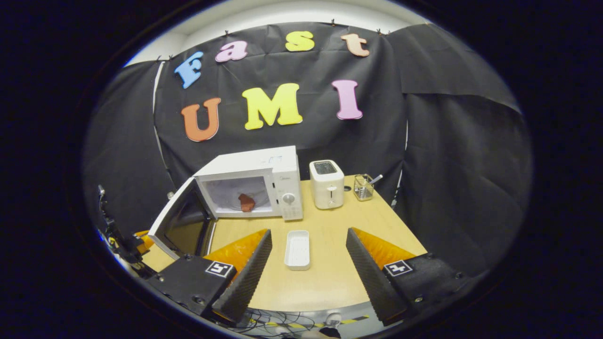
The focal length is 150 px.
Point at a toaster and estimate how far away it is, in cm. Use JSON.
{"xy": [327, 183], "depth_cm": 57.2}
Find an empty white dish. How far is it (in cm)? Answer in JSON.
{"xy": [297, 249], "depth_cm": 42.1}
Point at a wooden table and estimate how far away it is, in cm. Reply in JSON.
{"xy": [330, 273], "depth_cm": 33.2}
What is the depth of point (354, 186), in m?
0.720
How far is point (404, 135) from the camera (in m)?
0.904
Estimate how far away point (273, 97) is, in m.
0.804
